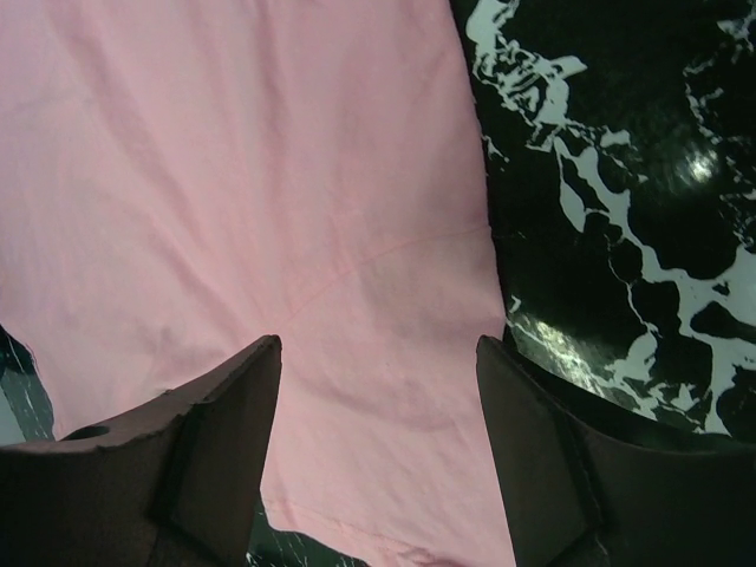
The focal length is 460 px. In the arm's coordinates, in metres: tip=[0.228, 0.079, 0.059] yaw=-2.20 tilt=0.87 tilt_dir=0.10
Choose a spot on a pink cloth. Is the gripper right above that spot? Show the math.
Pink cloth: pixel (229, 171)
Going straight down, the gripper lands at: (442, 317)
Error right in the image ≈ -0.130 m
Error up in the image ≈ 0.054 m
Image right, in the arm's axes = (cos(yaw), sin(yaw)) = (cos(-2.20), sin(-2.20)) = (-0.589, -0.808)
Image up, in the arm's axes = (-sin(yaw), cos(yaw)) = (0.808, -0.589)
Move = error right × image right + error up × image up = -0.130 × (-0.589, -0.808) + 0.054 × (0.808, -0.589) = (0.120, 0.073) m
Goal = tip + move = (0.228, 0.079) + (0.120, 0.073) = (0.348, 0.152) m
Length of the move = √(0.120² + 0.073²) = 0.140 m
Lined up (within 0.02 m)? 0.140 ≥ 0.02, so no
